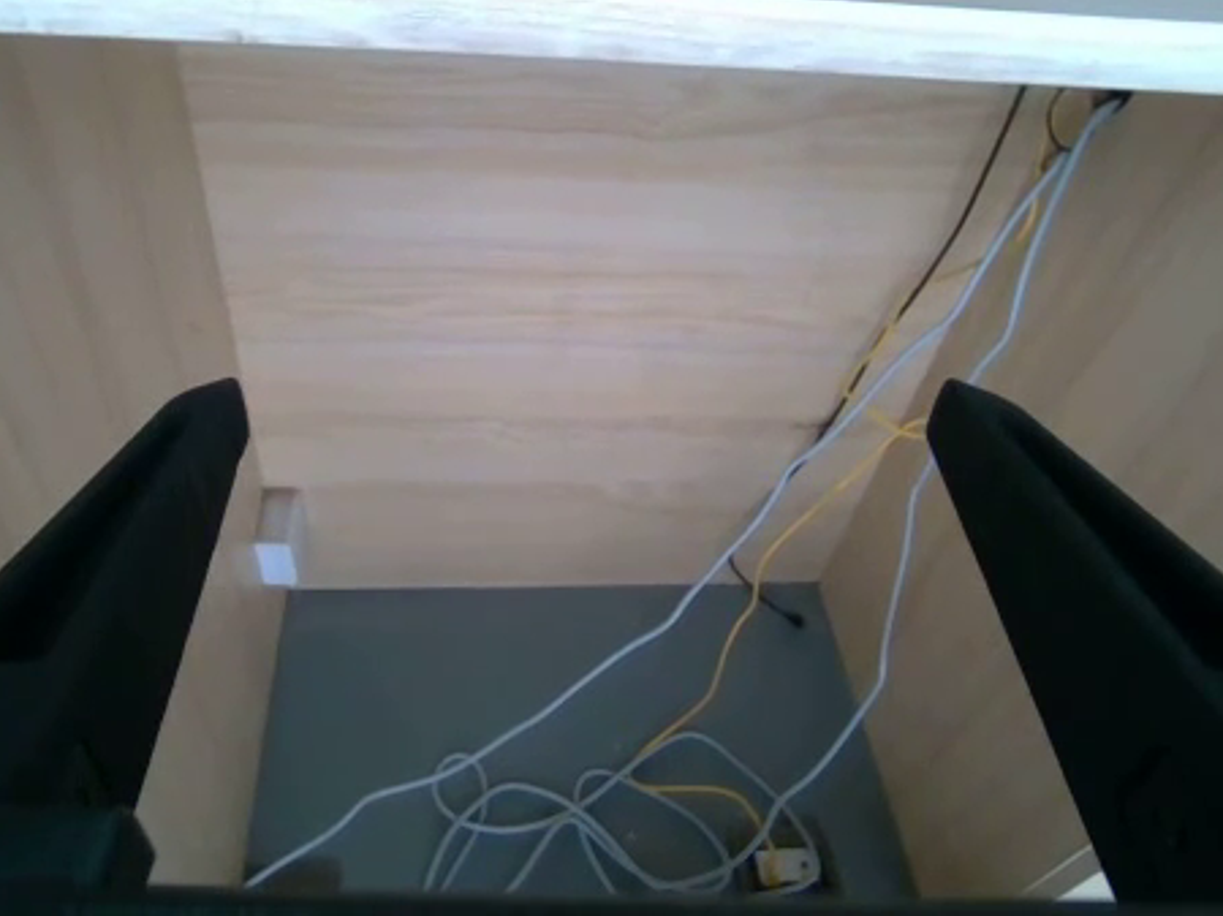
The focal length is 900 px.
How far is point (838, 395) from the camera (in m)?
1.036
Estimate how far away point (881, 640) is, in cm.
111.3
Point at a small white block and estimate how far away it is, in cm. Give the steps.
Position in the image: (278, 544)
Edges: (278, 490), (278, 585)
Size in the image = 585 − 490 = 95 px
Actual size ≈ 11.5 cm
Distance = focal length × actual size ÷ size in the image = 900 × 11.5 ÷ 95 = 108.9 cm
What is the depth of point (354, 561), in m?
1.219
